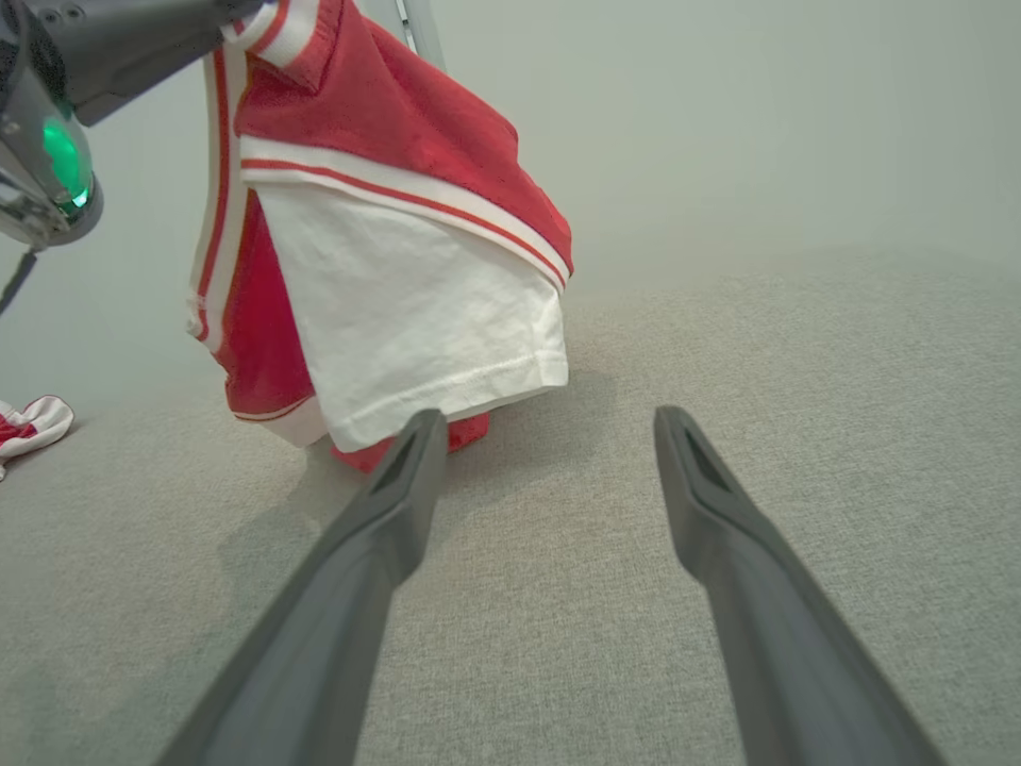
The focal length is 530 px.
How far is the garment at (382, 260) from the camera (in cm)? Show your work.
True size ≈ 17.6 cm
Edges: (374, 445), (393, 38)
Size in the image = √((393 - 374)² + (445 - 38)²) = 407 px
Distance = focal length × true size / size in the image = 530 × 17.6 / 407 = 22.9 cm
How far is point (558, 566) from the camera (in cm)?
24.1
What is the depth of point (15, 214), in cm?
14.4
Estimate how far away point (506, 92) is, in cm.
70.3
